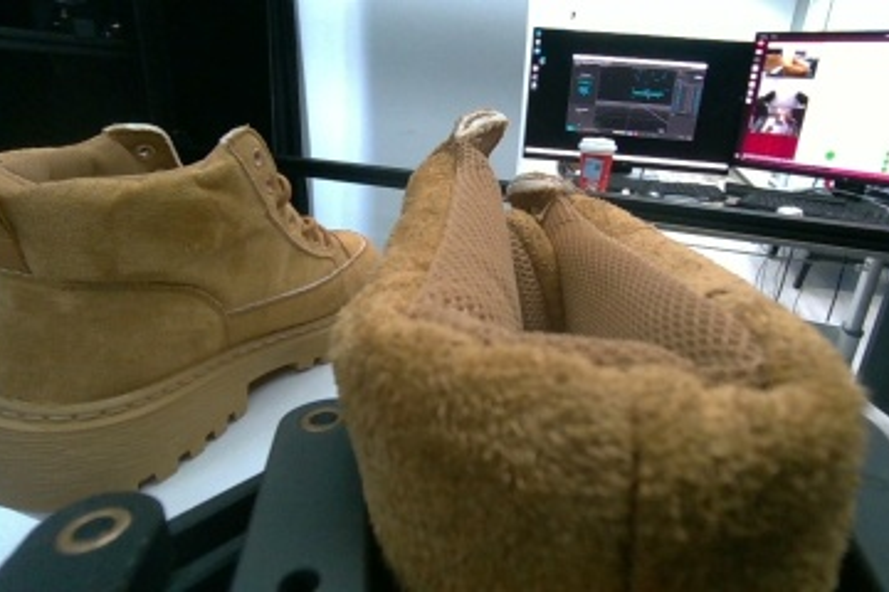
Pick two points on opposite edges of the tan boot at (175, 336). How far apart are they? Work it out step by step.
True size ≈ 16.0 cm
Endpoints: (175, 156), (175, 467)
Apparent size = 467 - 156 = 311 px
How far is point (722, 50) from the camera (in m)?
1.44
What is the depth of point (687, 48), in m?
1.45
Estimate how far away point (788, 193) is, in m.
1.44
